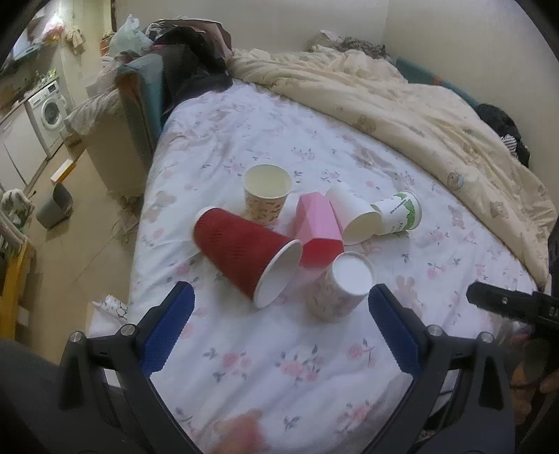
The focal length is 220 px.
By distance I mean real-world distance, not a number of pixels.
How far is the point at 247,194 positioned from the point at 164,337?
22.0cm

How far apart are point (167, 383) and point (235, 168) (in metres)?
0.355

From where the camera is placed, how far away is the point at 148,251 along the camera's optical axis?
0.249m

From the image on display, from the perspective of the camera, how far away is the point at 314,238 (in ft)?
0.804

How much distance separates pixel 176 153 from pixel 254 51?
83.4 centimetres

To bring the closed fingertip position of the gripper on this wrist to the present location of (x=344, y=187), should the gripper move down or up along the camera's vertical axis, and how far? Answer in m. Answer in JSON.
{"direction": "up", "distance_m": 0.091}

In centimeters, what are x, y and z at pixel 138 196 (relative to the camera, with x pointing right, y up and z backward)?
(-71.2, 14.1, -90.1)

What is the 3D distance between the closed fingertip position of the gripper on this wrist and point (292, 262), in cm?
13.1

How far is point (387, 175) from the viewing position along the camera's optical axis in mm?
433

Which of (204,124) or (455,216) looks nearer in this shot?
(455,216)

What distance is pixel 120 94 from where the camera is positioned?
31.9 cm

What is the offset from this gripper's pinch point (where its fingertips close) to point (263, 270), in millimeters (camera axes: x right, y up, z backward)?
(-16, -7, -63)

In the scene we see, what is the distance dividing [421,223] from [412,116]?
41.0 centimetres

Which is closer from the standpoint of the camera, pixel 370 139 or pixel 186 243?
pixel 186 243

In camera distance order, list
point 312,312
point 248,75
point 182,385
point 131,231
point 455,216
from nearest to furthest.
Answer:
point 182,385 → point 312,312 → point 455,216 → point 248,75 → point 131,231

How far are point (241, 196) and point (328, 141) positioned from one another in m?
0.281

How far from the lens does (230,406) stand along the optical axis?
155mm

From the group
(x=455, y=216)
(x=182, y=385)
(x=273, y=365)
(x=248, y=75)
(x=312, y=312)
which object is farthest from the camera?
(x=248, y=75)

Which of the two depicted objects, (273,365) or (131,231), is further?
(131,231)

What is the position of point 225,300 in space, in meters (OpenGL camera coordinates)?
(-0.066, -0.090, -0.238)

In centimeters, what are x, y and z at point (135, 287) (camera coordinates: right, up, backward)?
(-18.4, -8.0, -21.8)

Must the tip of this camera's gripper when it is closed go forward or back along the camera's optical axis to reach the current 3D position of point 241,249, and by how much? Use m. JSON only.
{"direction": "forward", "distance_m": 0.081}

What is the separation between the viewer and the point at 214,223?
9.48 inches

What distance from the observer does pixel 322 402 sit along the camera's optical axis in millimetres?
170

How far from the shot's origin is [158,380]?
148 millimetres

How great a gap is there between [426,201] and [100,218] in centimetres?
134.2

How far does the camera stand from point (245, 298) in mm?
245
